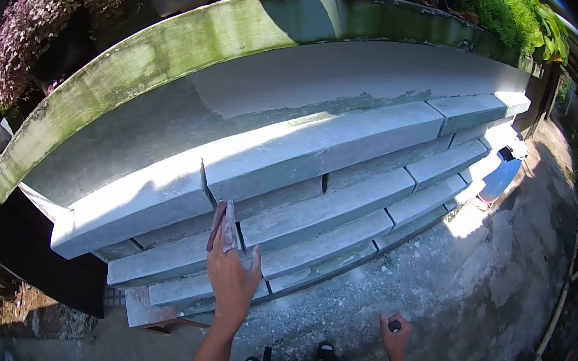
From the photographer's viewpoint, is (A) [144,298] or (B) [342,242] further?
(A) [144,298]

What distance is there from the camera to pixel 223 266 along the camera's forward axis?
0.312 metres

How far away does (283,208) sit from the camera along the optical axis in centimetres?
65.8

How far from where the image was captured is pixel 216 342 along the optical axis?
287 mm

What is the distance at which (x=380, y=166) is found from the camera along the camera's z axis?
0.673 metres

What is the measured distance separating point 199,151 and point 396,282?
5.214ft

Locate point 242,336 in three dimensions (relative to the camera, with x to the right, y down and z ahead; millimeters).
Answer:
(-306, 1044, 1183)

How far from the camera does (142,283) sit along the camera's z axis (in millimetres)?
543

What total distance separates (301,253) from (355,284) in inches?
33.05

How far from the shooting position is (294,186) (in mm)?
603

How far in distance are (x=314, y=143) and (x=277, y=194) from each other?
0.770 ft

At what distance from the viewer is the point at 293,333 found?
1197 millimetres

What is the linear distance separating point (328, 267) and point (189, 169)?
0.874 meters

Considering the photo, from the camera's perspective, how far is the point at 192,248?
0.578 meters

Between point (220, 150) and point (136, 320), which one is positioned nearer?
point (220, 150)

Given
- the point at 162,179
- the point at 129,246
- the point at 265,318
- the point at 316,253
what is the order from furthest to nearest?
the point at 265,318 → the point at 316,253 → the point at 129,246 → the point at 162,179

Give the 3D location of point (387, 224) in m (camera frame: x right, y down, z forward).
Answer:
(0.431, 0.185, 0.881)

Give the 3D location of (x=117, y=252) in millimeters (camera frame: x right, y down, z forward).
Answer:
(-551, 221, 520)

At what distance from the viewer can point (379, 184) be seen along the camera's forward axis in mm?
677

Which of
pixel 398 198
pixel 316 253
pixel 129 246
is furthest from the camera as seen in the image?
pixel 398 198

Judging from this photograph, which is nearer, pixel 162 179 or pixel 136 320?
pixel 162 179

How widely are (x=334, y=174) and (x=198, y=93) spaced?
419 mm

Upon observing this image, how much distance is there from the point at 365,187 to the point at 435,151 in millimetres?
370
